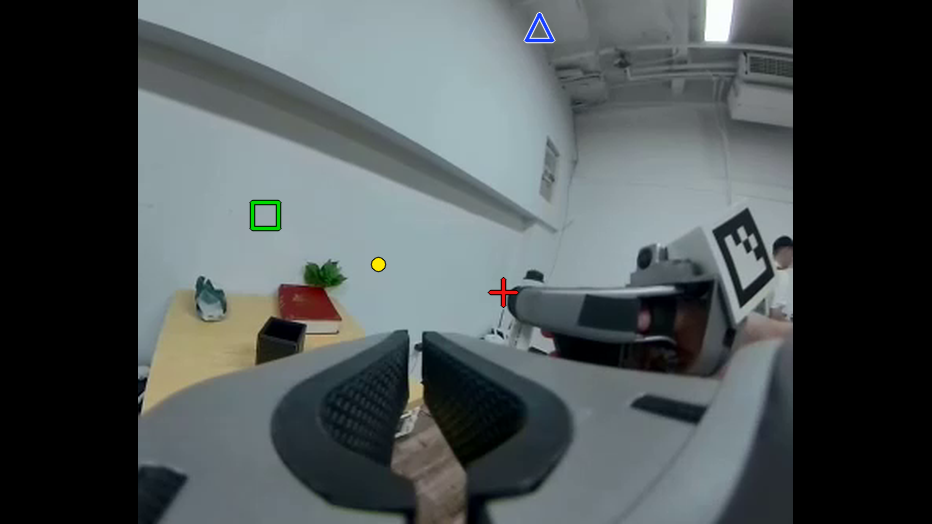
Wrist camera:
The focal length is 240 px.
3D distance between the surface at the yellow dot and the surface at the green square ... 0.567 m
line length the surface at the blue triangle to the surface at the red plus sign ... 2.549 m
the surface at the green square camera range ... 0.638 m
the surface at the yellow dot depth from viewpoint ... 1.106 m
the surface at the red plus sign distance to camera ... 2.319 m
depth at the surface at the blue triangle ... 1.574 m
